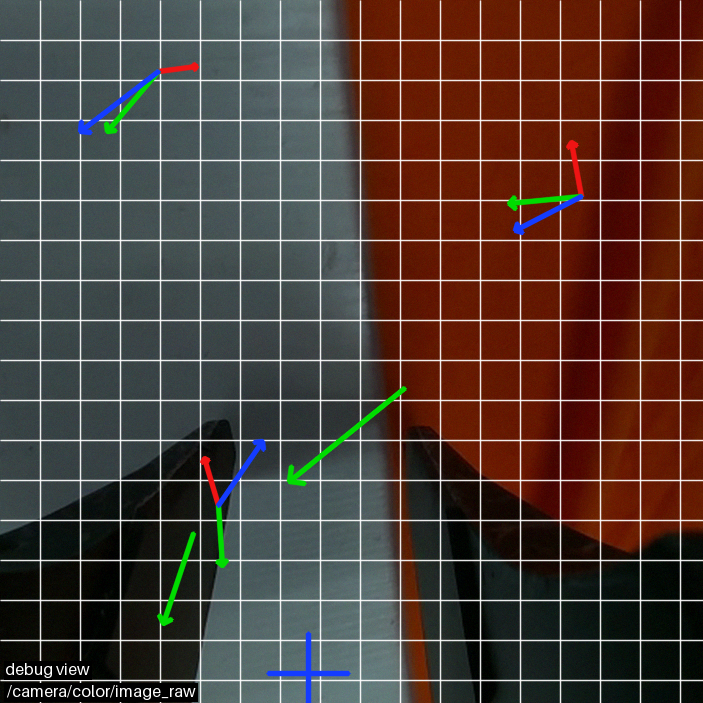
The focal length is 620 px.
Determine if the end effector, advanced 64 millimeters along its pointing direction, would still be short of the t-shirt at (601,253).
No
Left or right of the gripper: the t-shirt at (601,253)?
Right
